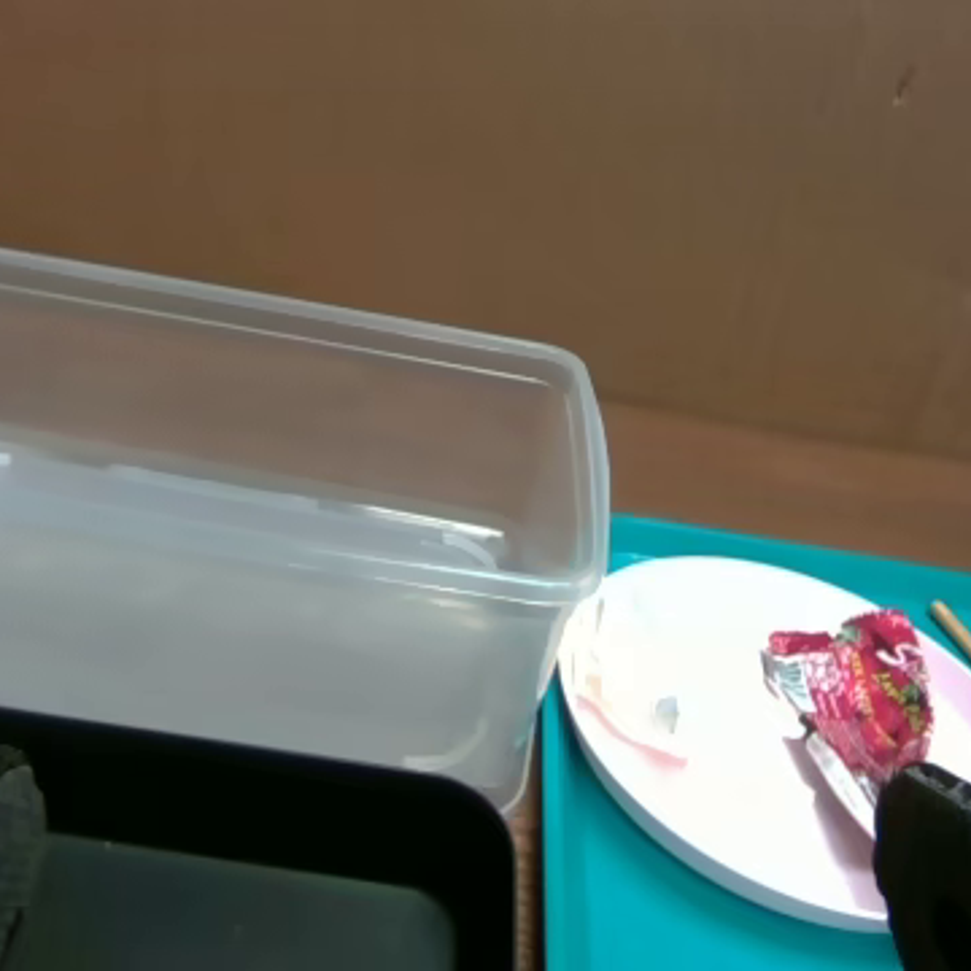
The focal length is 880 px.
In the camera view, is neither 'the gripper is right of the crinkled red snack wrapper' nor 'the crinkled red snack wrapper is left of the gripper' false? no
Scanning the camera image from right to left, does the crinkled red snack wrapper show up later than the gripper? no
